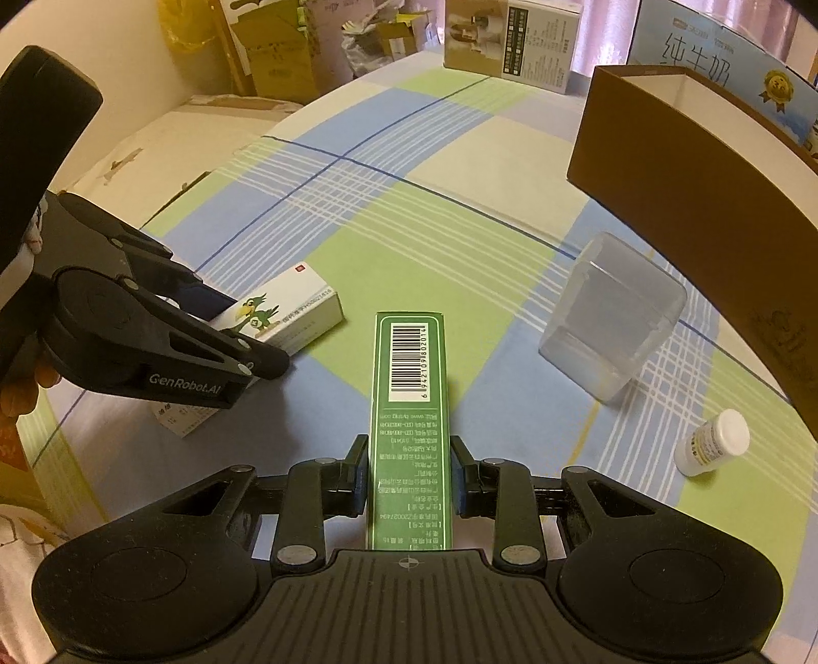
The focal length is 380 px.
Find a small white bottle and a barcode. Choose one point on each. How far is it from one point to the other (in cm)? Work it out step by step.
Small white bottle: at (713, 442), depth ≈ 14.8 cm
Barcode: at (409, 362), depth ≈ 14.3 cm
Offset across the image ≈ 16.4 cm
Depth offset = 14.8 − 14.3 = 0.5 cm
Total distance = √(offset across the image² + depth offset²) = √(16.4² + 0.5²) = 16.4 cm
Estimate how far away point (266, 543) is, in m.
0.15
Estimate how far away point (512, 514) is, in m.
0.07
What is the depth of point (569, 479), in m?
0.08
